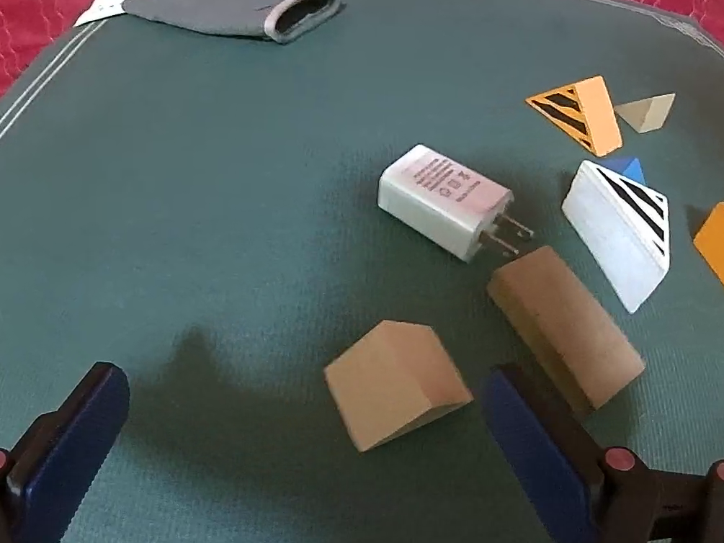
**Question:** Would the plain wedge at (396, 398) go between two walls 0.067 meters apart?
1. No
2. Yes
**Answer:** 2.

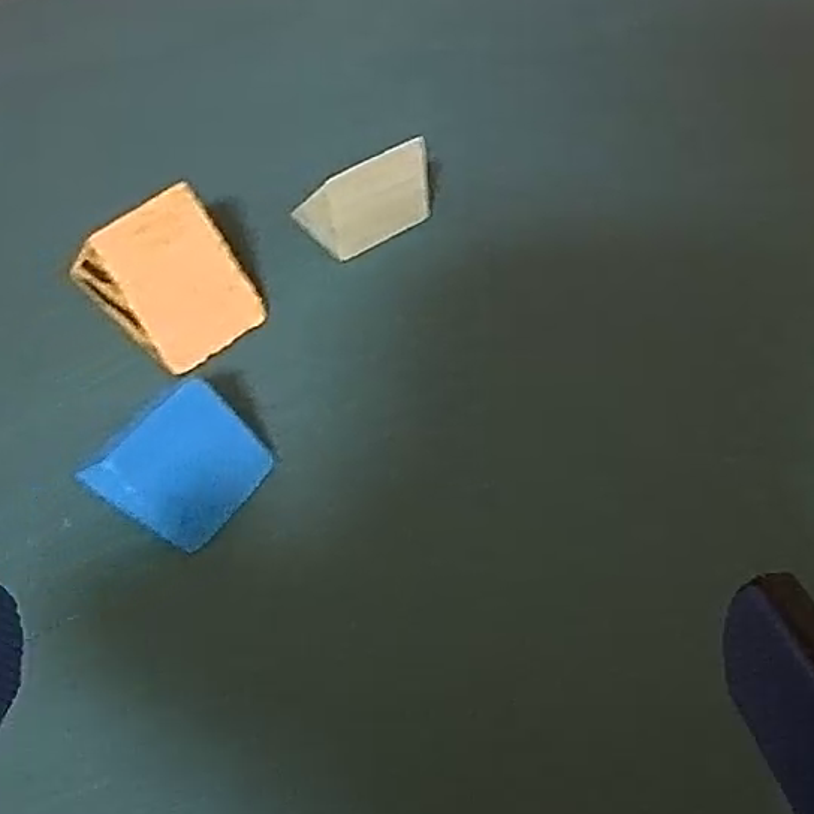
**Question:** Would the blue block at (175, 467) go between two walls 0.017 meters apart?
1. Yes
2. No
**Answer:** 2.

